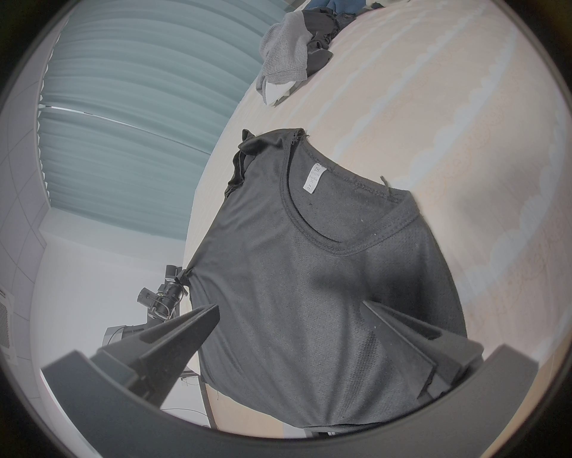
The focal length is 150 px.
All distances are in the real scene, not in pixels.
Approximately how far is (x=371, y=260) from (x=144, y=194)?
232.6cm

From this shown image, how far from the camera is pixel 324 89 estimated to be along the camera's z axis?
17.9cm

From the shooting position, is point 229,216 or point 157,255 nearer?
point 229,216

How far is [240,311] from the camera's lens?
20.8 cm

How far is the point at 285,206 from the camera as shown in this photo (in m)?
0.184

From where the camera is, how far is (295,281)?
14.6 cm

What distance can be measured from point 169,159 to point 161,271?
163.0cm

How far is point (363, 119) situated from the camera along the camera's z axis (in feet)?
0.404

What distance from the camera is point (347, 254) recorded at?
0.366ft

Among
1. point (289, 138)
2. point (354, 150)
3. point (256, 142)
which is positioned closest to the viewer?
point (354, 150)

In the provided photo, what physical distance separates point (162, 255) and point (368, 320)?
277.3 cm

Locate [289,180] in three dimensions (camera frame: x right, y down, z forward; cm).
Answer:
(0.5, -6.2, 19.0)

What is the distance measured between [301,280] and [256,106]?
559 millimetres

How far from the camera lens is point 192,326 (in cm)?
6.2

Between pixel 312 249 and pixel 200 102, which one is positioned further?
pixel 200 102

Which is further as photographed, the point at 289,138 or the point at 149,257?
the point at 149,257

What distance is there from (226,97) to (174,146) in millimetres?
700

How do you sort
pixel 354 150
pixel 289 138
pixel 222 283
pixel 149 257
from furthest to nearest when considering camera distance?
pixel 149 257, pixel 222 283, pixel 289 138, pixel 354 150

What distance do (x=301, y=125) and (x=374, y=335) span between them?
0.835 ft

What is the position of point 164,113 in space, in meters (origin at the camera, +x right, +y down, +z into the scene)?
(-1.084, -1.033, 0.950)

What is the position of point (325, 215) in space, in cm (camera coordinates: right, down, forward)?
(3.7, -1.3, 13.8)

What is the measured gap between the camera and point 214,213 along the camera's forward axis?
44.6 centimetres

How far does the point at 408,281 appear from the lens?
74 millimetres
